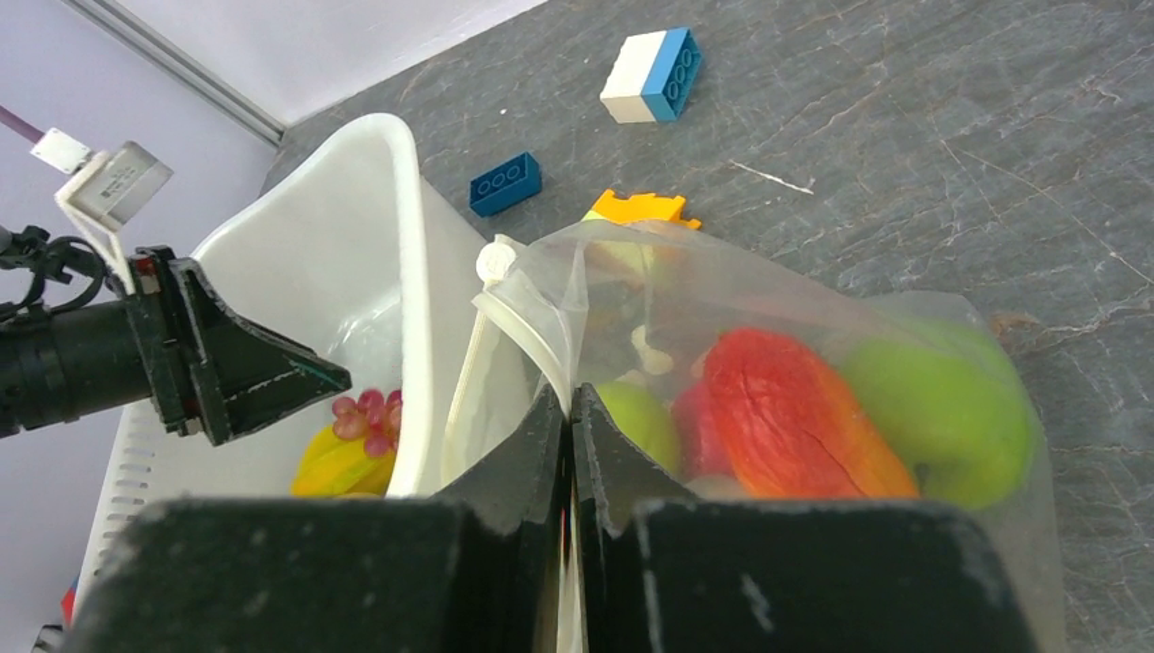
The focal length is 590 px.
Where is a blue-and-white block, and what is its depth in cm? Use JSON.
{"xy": [659, 60], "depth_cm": 45.1}
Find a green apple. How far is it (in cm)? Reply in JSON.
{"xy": [939, 391], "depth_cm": 26.9}
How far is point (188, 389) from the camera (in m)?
0.30
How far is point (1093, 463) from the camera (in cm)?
24.7
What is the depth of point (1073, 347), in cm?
26.7
